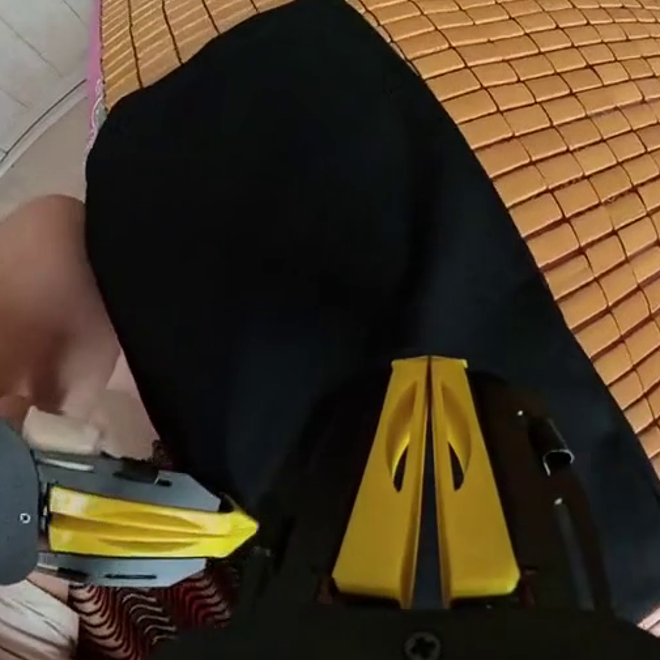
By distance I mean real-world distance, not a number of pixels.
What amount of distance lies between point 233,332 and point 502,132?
0.606 feet

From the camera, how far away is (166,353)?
0.203 meters

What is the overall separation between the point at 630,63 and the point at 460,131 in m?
0.168

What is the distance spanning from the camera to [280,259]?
19.4cm

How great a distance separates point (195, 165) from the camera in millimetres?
209

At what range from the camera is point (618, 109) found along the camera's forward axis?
0.555 ft

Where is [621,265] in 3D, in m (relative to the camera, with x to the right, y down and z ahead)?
(0.159, -0.040, 0.161)

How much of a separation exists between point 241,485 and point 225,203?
0.153 metres

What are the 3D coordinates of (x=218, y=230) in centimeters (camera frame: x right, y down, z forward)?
(-6.3, -5.4, 20.2)

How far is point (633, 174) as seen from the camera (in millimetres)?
164

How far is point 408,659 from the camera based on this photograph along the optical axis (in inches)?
1.51

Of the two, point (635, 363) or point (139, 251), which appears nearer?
point (635, 363)

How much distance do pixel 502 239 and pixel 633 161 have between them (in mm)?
114

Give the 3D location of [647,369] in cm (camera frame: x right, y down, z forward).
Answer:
(17.4, 1.9, 15.2)

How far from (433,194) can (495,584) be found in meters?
0.178

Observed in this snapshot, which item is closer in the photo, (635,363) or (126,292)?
(635,363)

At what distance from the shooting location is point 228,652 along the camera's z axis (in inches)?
1.70

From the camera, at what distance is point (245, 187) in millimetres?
201

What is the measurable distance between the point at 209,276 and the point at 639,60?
34.1 cm

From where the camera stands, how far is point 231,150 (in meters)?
0.205
